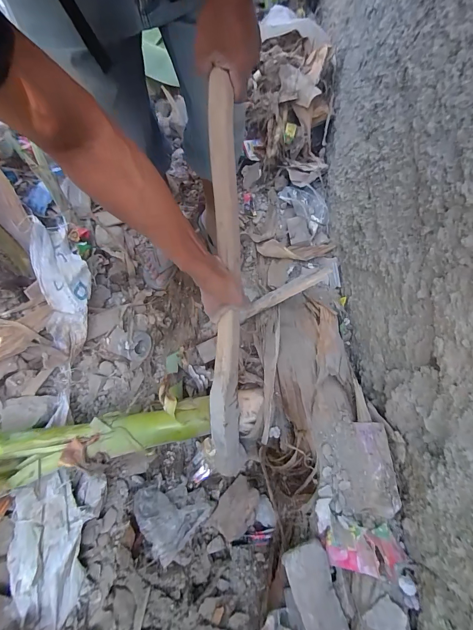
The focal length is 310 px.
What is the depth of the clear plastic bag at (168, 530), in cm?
67.1
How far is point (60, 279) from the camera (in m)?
0.78
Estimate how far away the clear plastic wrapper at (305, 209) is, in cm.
104.6
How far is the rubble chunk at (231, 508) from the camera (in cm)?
67.0
